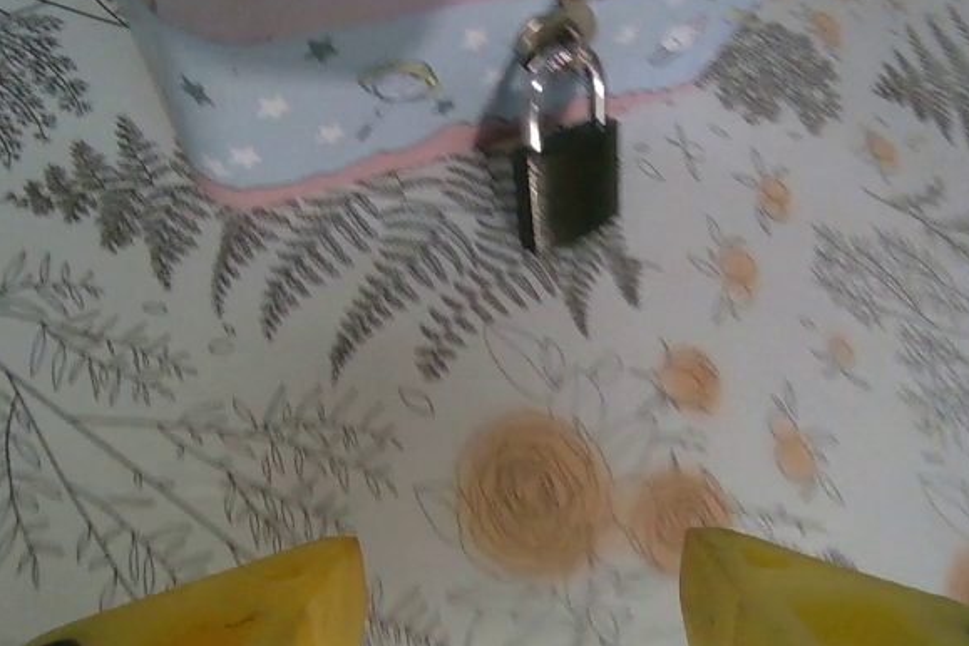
Q1. How far forward of the tool tip is the pale cartoon-printed tin at pixel (307, 82), along the tool axis in metres? Answer in JSON.
A1. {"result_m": 0.068}

Q2. How far is the padlock at pixel (566, 174) laterally from where the fingertips are in metres? Answer in JSON. Positive means left.
A2. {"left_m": -0.012}

Q3. Camera view: the pale cartoon-printed tin at pixel (307, 82) left or right of the gripper? Answer in JSON.
A3. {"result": "left"}

Q4. How much further along its pointing direction must the tool tip go to reach the level of the padlock at pixel (566, 174) in metres? Answer in JSON.
A4. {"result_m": 0.099}

